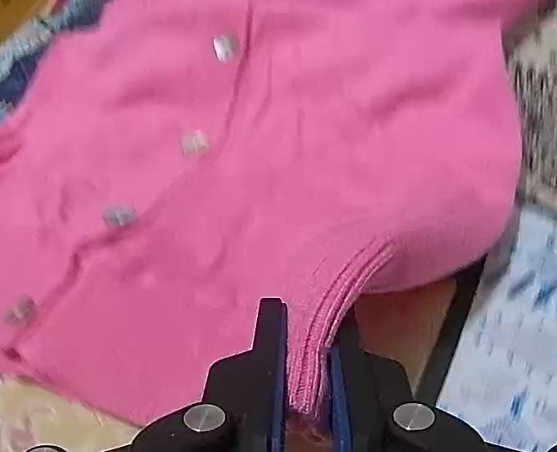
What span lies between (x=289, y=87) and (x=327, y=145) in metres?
0.05

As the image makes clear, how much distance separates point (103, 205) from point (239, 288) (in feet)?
0.26

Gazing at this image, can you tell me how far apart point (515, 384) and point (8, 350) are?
0.17 meters

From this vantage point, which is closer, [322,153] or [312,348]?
[312,348]

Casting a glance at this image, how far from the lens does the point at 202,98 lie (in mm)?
267

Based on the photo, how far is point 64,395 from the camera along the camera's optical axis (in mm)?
156

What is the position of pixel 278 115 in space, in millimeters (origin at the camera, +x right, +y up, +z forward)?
(0, 52, 241)

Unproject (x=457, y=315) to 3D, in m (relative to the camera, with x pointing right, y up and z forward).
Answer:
(0.060, -0.031, 0.167)

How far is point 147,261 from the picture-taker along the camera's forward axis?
0.19 metres

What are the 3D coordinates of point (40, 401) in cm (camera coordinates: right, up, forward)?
(-8.1, -6.0, 15.7)

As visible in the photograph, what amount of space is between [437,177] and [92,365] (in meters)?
0.14

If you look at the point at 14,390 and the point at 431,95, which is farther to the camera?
the point at 431,95

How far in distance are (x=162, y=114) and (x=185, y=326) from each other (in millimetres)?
141

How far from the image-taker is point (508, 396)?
146mm

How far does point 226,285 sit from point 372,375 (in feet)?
0.30

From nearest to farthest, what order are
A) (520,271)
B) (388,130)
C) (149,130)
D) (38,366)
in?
(38,366) → (520,271) → (388,130) → (149,130)

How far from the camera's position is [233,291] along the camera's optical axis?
173 millimetres

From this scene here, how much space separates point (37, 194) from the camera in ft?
0.76

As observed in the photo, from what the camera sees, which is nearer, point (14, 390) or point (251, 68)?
point (14, 390)

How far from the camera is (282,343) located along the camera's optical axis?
0.10 metres

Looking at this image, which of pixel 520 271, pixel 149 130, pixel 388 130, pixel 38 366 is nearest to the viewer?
pixel 38 366

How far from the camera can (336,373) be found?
93mm

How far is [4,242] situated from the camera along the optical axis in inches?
8.39
